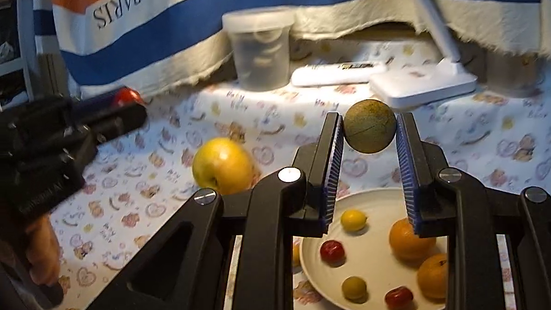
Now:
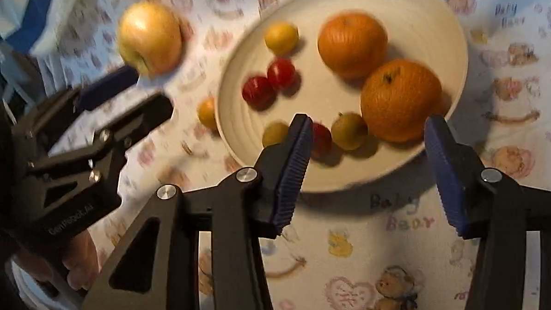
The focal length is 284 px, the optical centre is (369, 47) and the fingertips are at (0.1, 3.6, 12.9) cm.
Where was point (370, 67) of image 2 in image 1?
[427, 254]
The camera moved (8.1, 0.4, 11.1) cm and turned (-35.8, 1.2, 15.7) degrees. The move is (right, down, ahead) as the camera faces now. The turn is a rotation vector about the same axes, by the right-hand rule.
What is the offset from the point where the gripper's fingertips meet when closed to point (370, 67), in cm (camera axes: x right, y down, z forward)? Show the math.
In image 1: (427, 254)
Lens distortion: too large to triangulate
Depth by eye ≈ 19.1 cm
Right of the camera = (x - centre x) × depth / focal length = (370 - 369) × 19.1 / 284 = 0.1 cm
Down from the camera = (y - centre y) × depth / focal length = (67 - 47) × 19.1 / 284 = 1.3 cm
From the fingertips = (right, down, depth) - fingertips = (0.1, 1.3, 19.1) - (0.1, 3.6, 12.9) = (0.0, -2.3, 6.2) cm
Is that point where the fingertips would close? no
